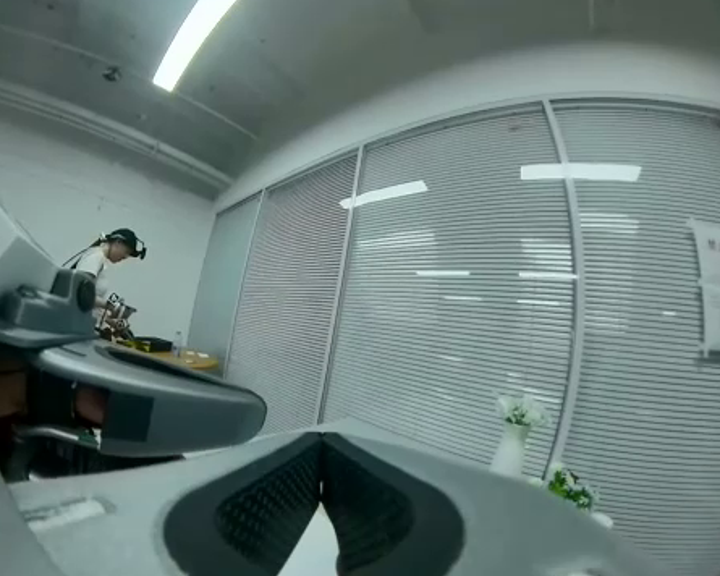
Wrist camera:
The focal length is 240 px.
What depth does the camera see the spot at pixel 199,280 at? approx. 2.592 m
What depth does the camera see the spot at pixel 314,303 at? approx. 1.473 m
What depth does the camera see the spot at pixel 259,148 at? approx. 2.571 m
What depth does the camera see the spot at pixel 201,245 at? approx. 2.682 m
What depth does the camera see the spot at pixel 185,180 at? approx. 2.580 m
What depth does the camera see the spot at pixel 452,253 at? approx. 1.120 m
